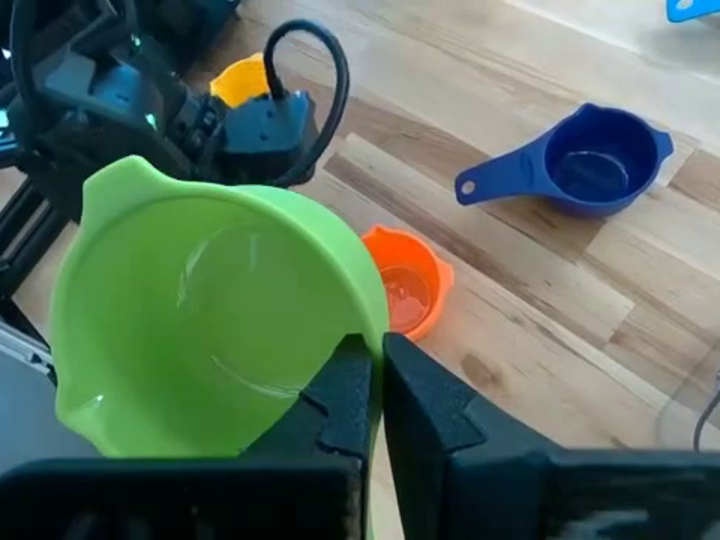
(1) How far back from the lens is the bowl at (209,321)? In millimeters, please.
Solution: 144
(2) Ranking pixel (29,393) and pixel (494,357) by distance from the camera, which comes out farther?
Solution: pixel (29,393)
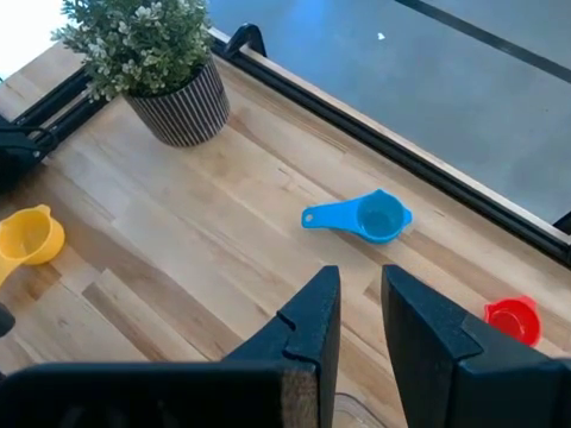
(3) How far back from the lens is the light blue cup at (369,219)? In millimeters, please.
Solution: 499
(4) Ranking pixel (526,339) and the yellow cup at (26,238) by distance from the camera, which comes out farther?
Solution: yellow cup at (26,238)
